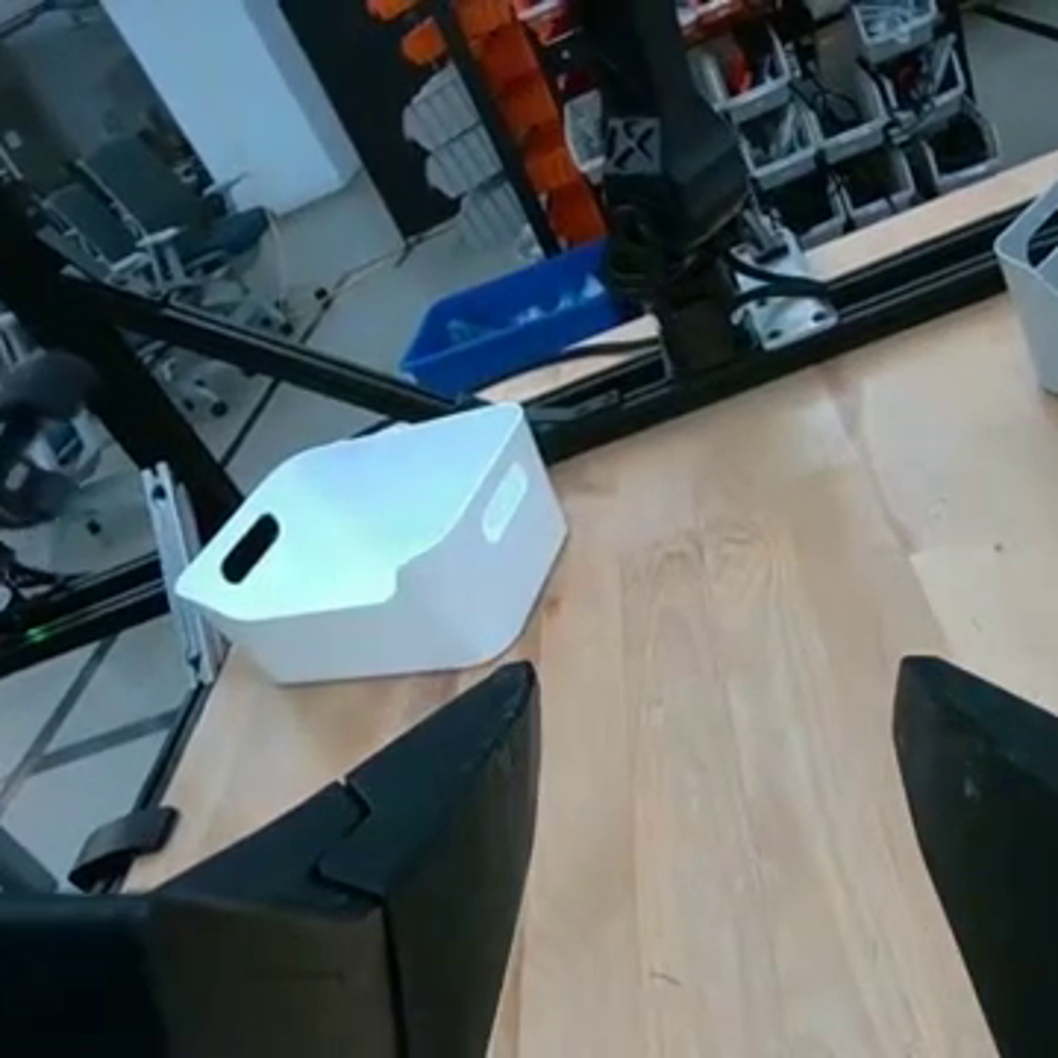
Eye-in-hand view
Query: To fix the centring error on the white bin at <362, 530>, should the camera be rotated right or left?
(1) left
(2) right
Result: 1
Query: Trimming one side off the image so that the white bin at <362, 530> stays in, which side goes, the right or left?
(1) left
(2) right
Result: 2
